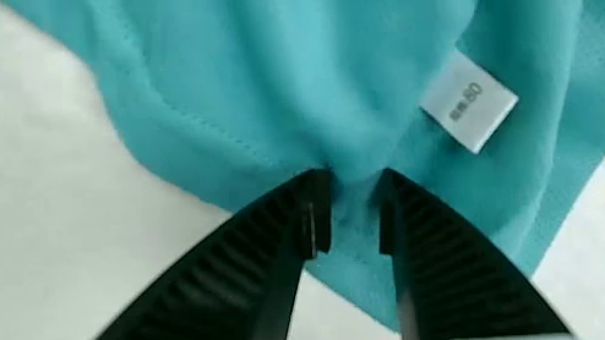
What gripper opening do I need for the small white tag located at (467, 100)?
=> 1.8 centimetres
